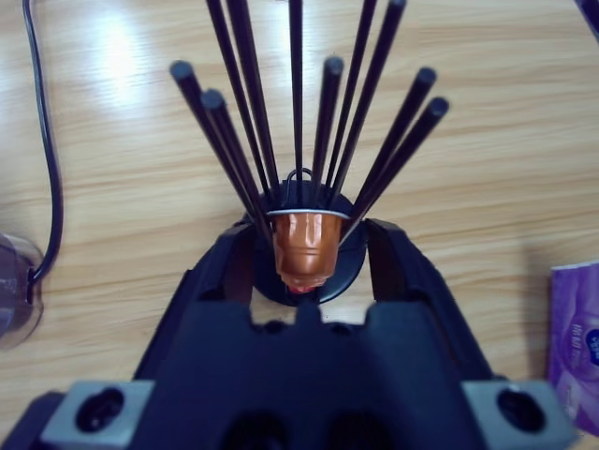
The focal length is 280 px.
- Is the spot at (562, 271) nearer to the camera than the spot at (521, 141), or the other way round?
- The spot at (562, 271).
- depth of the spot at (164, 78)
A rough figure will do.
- 274 mm.
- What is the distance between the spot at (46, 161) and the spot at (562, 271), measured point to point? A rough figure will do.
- 464 mm.
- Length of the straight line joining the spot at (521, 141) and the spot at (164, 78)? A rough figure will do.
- 361 mm.
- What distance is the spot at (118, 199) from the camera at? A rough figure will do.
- 245 mm.
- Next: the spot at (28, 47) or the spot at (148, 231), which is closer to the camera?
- The spot at (148, 231).
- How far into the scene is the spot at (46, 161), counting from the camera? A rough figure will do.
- 249 mm.
